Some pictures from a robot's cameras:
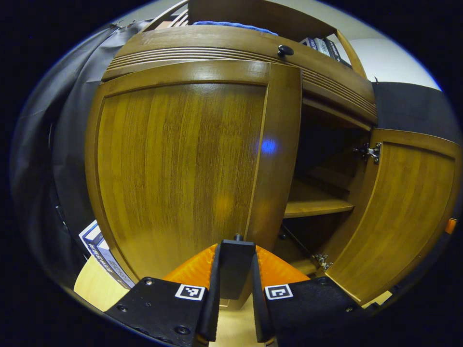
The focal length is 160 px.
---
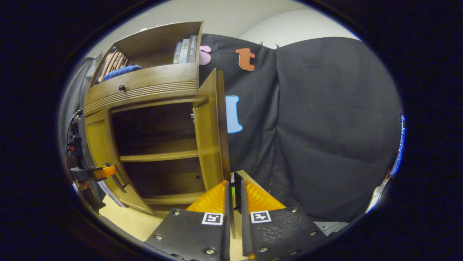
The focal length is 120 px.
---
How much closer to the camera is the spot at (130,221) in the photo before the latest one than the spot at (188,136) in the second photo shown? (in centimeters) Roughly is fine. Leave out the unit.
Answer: 54
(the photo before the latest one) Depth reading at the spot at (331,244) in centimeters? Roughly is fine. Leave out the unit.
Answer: 33
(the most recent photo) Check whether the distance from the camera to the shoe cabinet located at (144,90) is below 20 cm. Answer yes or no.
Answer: No.
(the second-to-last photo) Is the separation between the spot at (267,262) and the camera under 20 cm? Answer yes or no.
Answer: Yes.
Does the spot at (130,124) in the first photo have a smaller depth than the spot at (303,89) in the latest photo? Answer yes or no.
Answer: Yes.
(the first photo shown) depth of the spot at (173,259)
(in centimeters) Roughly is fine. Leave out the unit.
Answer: 17
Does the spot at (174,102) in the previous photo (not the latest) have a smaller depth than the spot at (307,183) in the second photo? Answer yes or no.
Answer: Yes.
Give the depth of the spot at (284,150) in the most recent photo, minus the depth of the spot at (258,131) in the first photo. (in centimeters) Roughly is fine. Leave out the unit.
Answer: 83
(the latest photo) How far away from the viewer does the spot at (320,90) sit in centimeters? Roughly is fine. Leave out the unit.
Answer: 55
